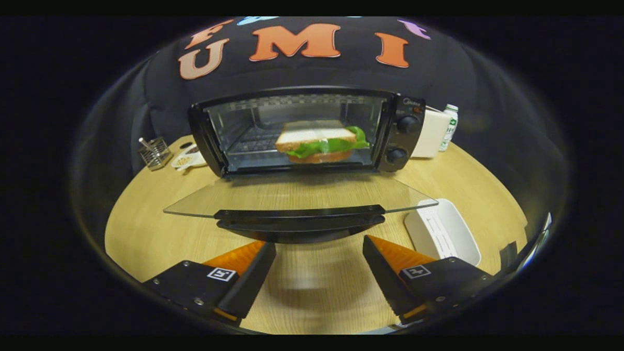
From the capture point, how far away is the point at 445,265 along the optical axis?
6.3cm

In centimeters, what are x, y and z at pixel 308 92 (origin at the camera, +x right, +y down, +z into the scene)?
(-0.6, -13.3, 21.1)

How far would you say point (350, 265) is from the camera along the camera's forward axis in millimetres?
183

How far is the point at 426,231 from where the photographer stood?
166mm

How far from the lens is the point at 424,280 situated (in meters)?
0.057

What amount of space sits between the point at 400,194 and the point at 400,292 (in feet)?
0.839

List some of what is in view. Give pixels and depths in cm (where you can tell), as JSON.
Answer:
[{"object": "cup", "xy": [189, 157], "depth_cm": 41.3}, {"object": "wire holder", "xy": [154, 152]}, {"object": "white box", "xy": [429, 134], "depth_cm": 32.5}, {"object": "white rectangular dish", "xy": [443, 232]}, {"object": "black toaster oven", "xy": [407, 139], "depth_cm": 24.7}, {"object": "sandwich", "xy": [322, 142]}]

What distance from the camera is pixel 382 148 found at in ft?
0.875

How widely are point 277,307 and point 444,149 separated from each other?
2.013 ft

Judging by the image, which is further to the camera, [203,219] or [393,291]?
[203,219]

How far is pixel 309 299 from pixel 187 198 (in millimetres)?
312

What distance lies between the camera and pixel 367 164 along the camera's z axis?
30.2 centimetres

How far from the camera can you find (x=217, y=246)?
20.2 centimetres

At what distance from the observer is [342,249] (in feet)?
0.667

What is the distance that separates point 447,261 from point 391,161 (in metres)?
0.234

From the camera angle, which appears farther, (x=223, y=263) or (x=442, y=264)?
(x=223, y=263)

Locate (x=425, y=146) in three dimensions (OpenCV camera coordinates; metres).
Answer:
(0.281, -0.087, 0.351)

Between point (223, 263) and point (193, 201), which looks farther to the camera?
point (193, 201)
